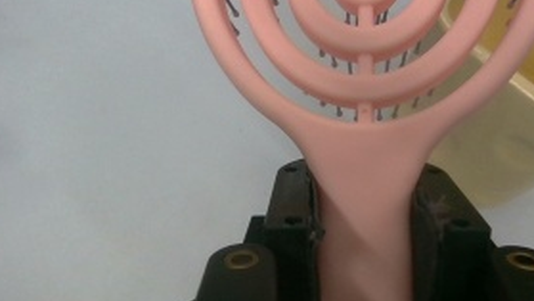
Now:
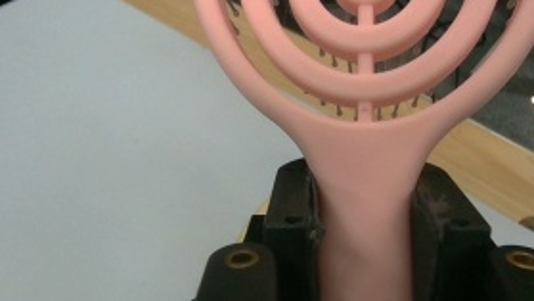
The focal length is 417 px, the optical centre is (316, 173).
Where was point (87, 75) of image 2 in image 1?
out of view
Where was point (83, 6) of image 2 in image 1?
out of view
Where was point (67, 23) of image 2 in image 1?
out of view
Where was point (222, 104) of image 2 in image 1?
out of view
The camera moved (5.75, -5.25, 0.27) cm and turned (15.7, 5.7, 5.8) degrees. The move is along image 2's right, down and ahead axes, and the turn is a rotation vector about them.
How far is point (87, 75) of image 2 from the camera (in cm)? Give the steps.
Match in image 1: out of view, so can't triangulate
Depth by eye ≈ 36.8 cm
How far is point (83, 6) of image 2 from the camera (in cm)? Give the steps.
Match in image 1: out of view, so can't triangulate
Depth by eye ≈ 42.4 cm
